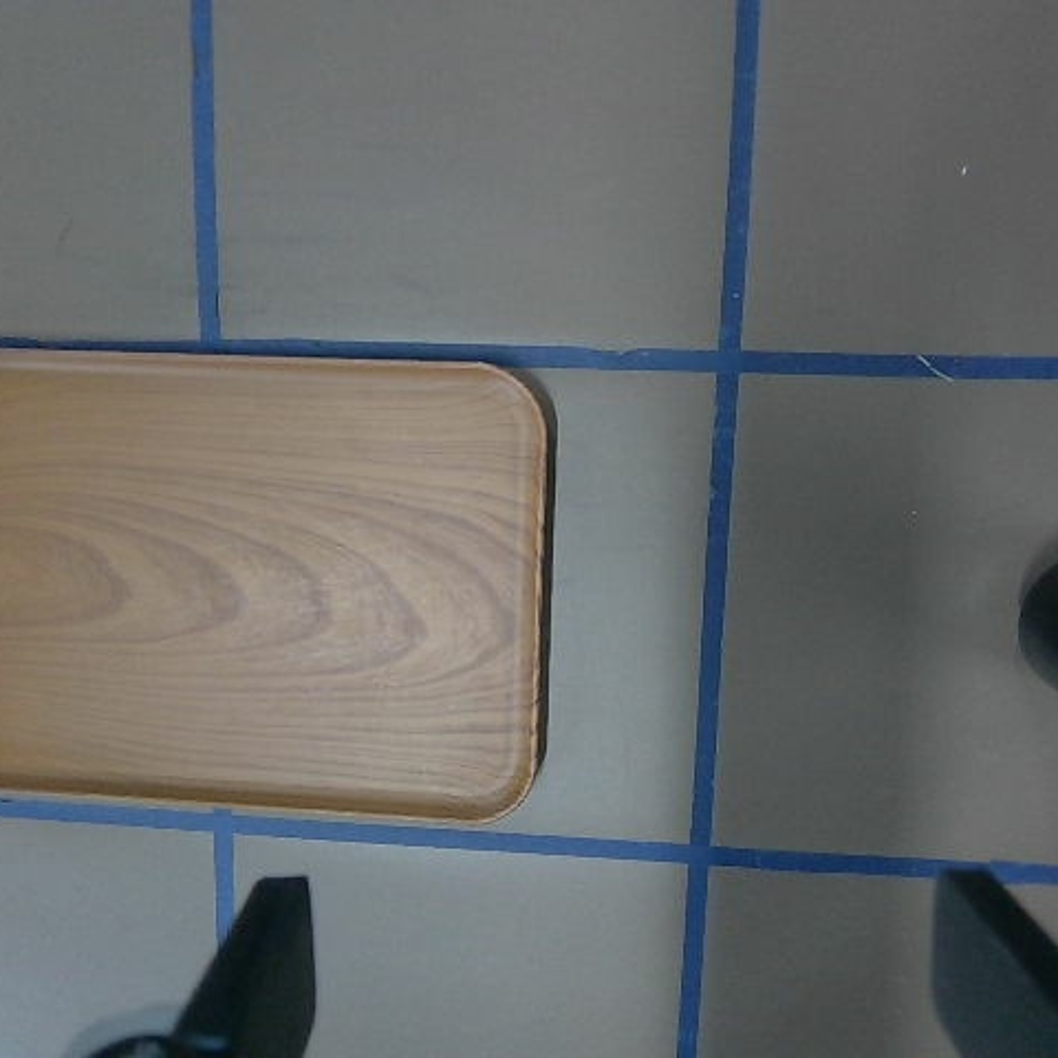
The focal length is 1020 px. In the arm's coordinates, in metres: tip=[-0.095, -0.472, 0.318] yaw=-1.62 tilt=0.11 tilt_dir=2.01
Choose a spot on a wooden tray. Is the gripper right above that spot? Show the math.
Wooden tray: at (225, 578)
Spot straight below the gripper: (629, 547)
Offset right in the picture ≈ -0.196 m
Offset up in the picture ≈ -0.016 m
Picture right, in the arm's axes = (cos(yaw), sin(yaw)) = (cos(-1.62), sin(-1.62)) = (-0.049, -0.999)
Picture up, in the arm's axes = (-sin(yaw), cos(yaw)) = (0.999, -0.049)
Move = offset right × picture right + offset up × picture up = -0.196 × (-0.049, -0.999) + (-0.016) × (0.999, -0.049) = (-0.006, 0.197) m
New position = tip + move = (-0.095, -0.472) + (-0.006, 0.197) = (-0.101, -0.275) m
Length of the move = √((-0.006)² + 0.197²) = 0.197 m
Lined up (within 0.02 m)? 0.197 ≥ 0.02, so no
